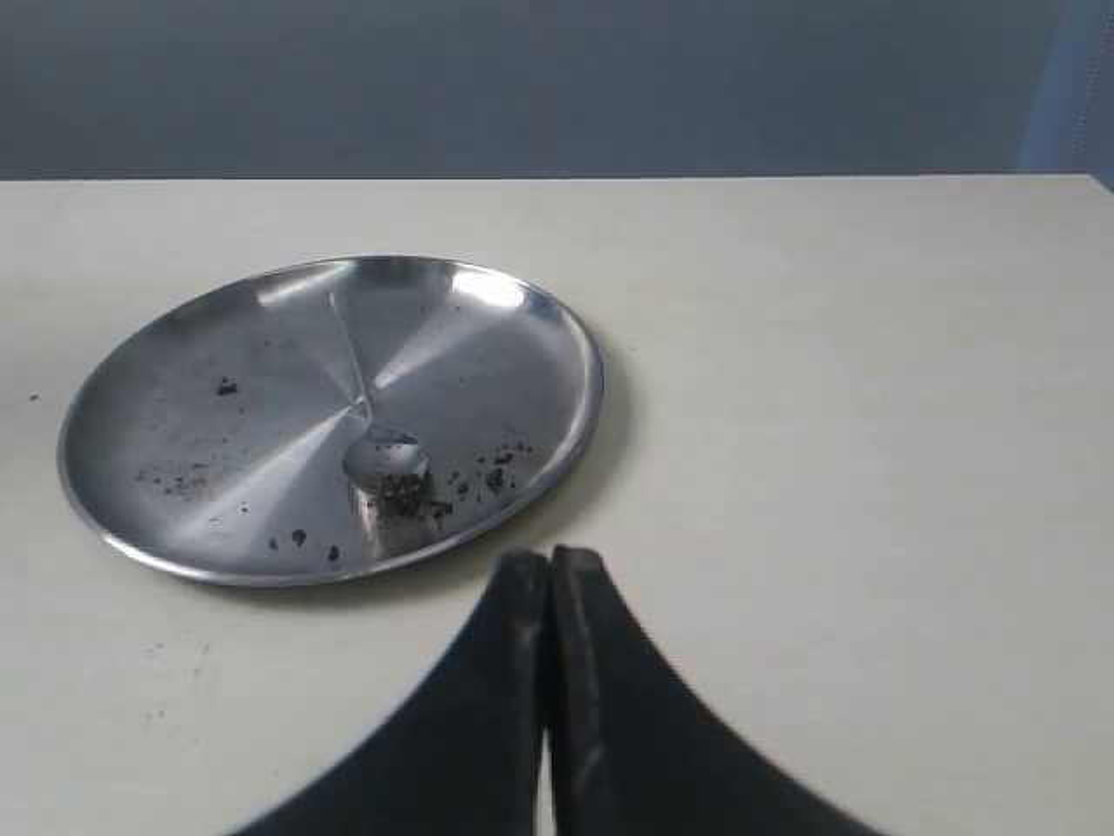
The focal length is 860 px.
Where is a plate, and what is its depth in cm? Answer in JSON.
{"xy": [507, 349], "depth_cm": 45.7}
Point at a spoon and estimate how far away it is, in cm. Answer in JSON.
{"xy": [375, 429], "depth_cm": 40.5}
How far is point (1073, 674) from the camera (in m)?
0.297
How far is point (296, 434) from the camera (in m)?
0.409
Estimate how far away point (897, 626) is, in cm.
31.6
